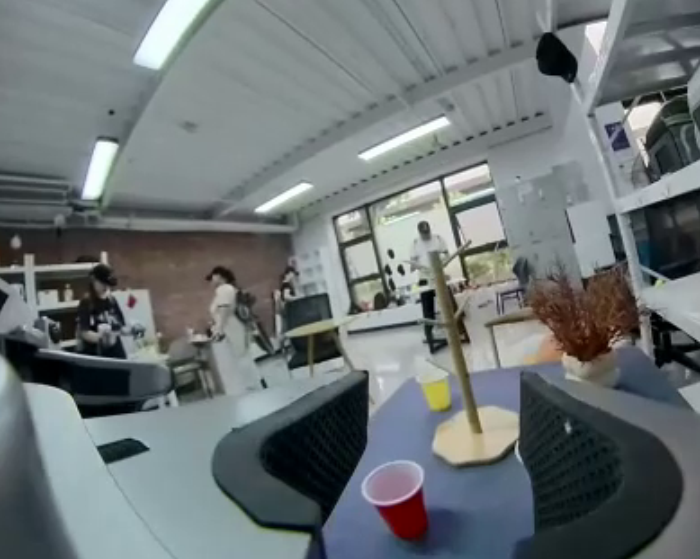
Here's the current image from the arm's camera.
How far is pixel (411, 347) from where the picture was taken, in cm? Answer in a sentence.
The estimated depth of pixel (411, 347) from the camera is 352.5 cm.
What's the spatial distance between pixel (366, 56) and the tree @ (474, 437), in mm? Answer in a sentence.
The distance separating pixel (366, 56) and the tree @ (474, 437) is roughly 2742 mm.
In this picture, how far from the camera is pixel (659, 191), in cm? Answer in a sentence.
The depth of pixel (659, 191) is 35.8 cm.
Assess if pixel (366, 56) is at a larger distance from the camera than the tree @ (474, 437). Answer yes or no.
yes
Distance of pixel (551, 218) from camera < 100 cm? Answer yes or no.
no
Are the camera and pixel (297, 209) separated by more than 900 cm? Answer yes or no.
no
